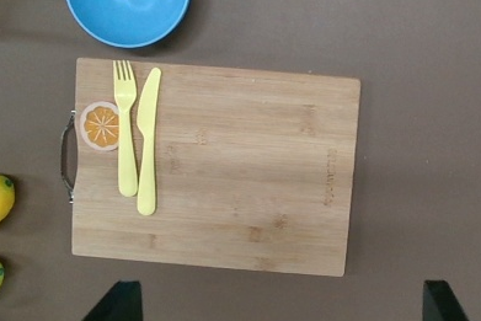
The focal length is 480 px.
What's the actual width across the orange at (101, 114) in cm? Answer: 4.6
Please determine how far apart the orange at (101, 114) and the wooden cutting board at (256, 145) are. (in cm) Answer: 18.3
